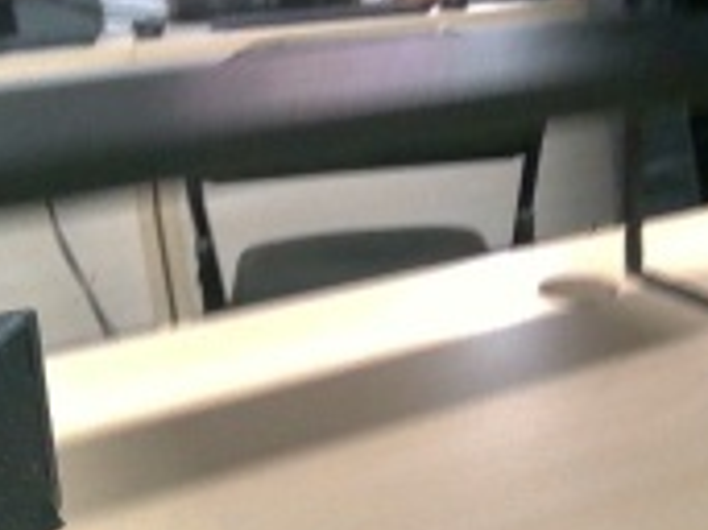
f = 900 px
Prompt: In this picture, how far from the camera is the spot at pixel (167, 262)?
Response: 162.9 cm.

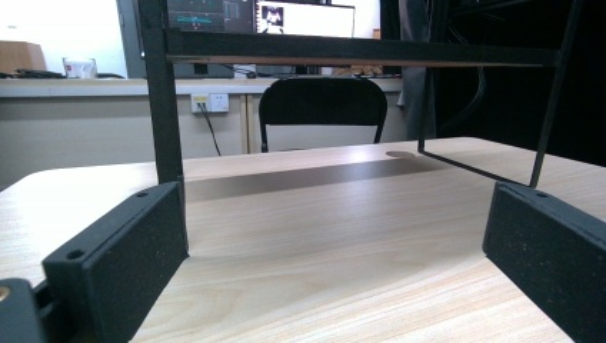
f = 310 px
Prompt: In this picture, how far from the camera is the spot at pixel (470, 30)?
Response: 145.7 cm.

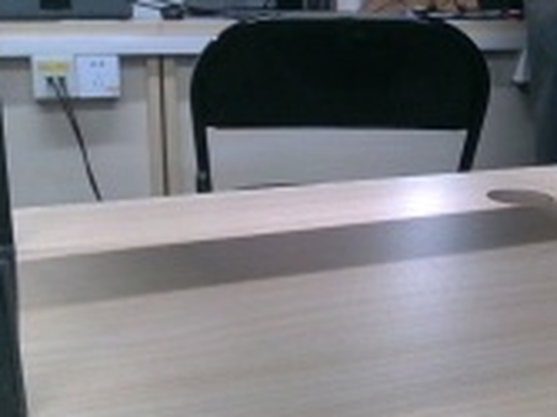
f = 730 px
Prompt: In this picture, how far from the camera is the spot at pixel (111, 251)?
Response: 44.9 cm.

